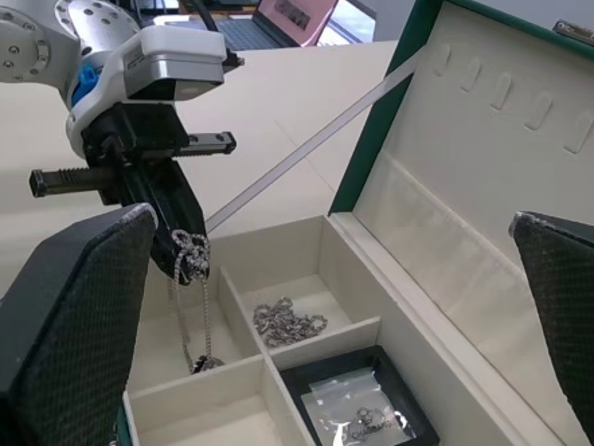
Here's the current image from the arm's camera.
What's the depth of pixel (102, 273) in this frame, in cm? Roughly 7.6 cm from the viewpoint.
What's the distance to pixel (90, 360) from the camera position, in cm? Approximately 7.2 cm.
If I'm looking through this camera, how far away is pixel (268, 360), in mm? Its depth is about 299 mm.
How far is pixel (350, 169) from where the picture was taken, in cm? The camera is 36.7 cm from pixel (350, 169).
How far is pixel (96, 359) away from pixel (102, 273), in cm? Straight line: 1.2 cm.
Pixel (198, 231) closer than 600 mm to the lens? yes
